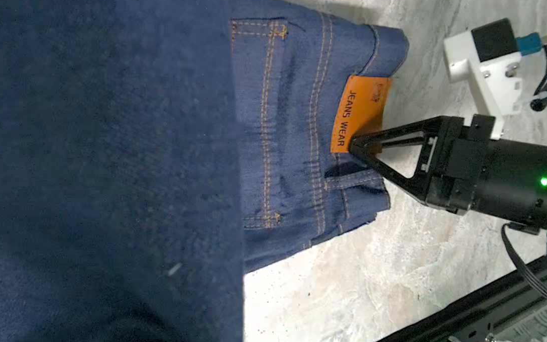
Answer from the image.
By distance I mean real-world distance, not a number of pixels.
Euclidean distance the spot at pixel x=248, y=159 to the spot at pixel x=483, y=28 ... 8.4 inches.
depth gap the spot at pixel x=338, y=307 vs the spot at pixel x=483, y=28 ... 2.9 inches.
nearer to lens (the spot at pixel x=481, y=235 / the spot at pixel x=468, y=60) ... The spot at pixel x=468, y=60.
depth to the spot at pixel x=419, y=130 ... 11.8 inches.
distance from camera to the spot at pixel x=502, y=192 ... 10.9 inches.
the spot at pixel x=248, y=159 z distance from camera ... 10.5 inches.
